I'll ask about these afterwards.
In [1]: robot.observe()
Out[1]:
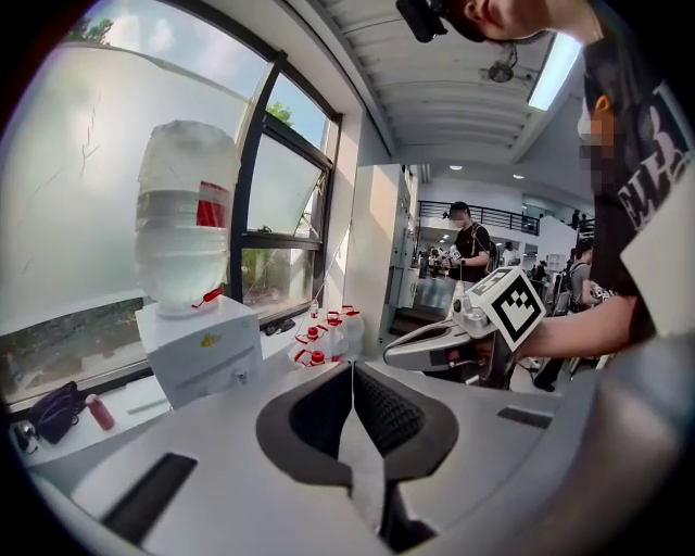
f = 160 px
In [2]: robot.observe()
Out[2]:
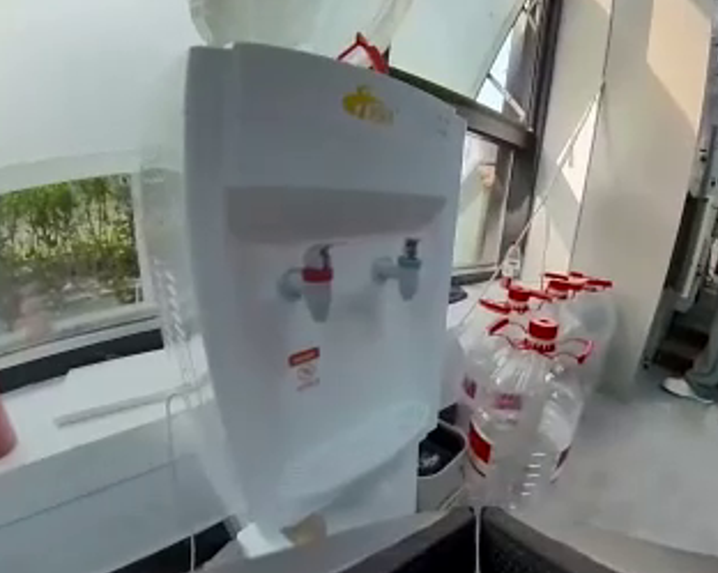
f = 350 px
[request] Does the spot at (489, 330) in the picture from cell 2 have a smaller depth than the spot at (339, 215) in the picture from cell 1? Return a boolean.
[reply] True
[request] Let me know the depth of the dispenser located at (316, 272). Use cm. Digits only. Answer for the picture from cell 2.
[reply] 31
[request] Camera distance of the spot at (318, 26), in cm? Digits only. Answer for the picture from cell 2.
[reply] 33
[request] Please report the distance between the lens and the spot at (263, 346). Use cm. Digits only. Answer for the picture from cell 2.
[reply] 32
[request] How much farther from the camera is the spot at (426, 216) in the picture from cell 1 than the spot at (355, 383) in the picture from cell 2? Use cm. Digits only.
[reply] 622
